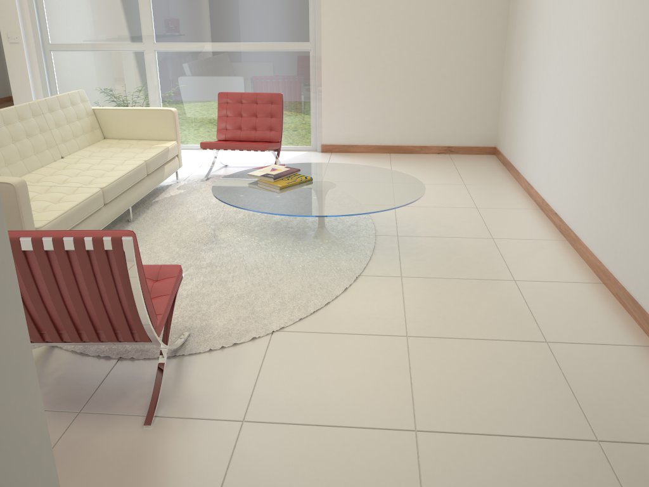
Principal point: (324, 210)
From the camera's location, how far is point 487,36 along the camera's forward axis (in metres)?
6.21

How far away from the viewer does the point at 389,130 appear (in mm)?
6648

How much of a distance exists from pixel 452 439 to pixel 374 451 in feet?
1.04

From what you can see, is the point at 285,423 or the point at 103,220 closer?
the point at 285,423

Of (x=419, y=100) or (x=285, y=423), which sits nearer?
(x=285, y=423)

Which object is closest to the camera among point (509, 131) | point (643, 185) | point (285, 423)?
point (285, 423)

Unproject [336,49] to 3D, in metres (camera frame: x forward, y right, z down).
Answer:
(6.40, 0.14, -1.84)

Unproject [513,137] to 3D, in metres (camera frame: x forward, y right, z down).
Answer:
(5.79, 1.95, -0.75)

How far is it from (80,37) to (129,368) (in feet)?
17.4

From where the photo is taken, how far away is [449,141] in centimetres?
663

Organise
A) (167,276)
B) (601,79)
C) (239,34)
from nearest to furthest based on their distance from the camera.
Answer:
(167,276)
(601,79)
(239,34)

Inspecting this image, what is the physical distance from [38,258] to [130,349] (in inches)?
34.3

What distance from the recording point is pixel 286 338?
9.44 feet

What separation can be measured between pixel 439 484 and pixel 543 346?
3.63 feet

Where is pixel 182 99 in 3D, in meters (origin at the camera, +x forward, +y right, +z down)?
(6.81, -1.72, -1.35)

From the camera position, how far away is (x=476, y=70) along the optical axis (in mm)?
6334

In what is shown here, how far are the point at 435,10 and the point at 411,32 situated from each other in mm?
347

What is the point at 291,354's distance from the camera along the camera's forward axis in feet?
9.01

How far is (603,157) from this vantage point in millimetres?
3517

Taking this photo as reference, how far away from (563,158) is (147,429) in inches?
136

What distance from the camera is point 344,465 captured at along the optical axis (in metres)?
2.06

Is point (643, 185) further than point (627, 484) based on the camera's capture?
Yes

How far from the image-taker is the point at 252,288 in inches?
133
